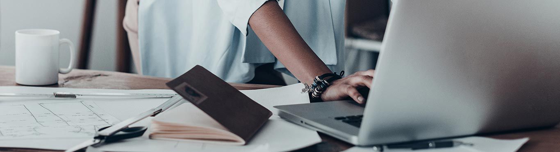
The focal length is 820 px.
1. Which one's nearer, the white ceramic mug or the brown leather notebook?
brown leather notebook
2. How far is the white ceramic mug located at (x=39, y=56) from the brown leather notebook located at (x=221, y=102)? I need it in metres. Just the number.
0.51
